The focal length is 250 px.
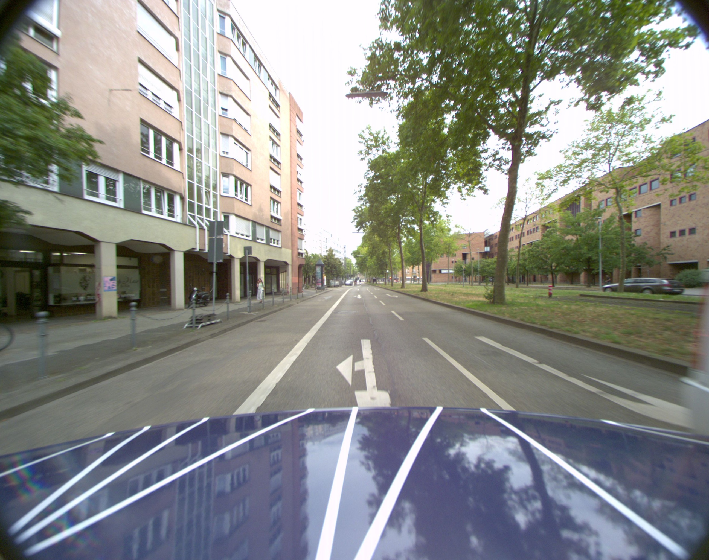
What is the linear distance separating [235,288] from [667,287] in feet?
97.3

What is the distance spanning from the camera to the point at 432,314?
37.4 ft

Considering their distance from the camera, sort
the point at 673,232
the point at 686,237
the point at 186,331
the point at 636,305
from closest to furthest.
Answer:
the point at 186,331 < the point at 636,305 < the point at 686,237 < the point at 673,232

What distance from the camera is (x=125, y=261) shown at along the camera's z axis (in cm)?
1358

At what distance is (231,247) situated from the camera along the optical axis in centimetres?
1688

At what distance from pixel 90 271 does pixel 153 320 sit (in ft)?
15.4

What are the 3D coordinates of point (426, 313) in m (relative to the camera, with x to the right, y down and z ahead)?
(3.35, 1.44, 11.76)

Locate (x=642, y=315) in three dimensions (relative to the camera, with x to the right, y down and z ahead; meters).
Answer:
(9.33, 1.08, 8.12)

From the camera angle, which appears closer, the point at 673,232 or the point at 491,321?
the point at 491,321

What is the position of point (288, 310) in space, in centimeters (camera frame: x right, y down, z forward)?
(-398, 165, 1464)

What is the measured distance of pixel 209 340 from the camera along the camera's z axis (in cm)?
726

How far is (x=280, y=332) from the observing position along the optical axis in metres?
8.42

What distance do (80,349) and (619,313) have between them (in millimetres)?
16366

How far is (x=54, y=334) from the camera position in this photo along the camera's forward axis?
25.9ft

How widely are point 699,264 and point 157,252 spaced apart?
2228 inches

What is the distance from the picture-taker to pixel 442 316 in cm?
1054

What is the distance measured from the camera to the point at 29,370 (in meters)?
4.69

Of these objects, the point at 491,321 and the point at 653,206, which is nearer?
the point at 491,321

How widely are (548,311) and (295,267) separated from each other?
2172cm

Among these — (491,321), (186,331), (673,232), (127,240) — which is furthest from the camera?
(673,232)

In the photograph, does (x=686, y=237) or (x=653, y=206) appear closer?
(x=686, y=237)

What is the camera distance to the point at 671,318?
744 centimetres

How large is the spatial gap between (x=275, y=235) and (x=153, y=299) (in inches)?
434
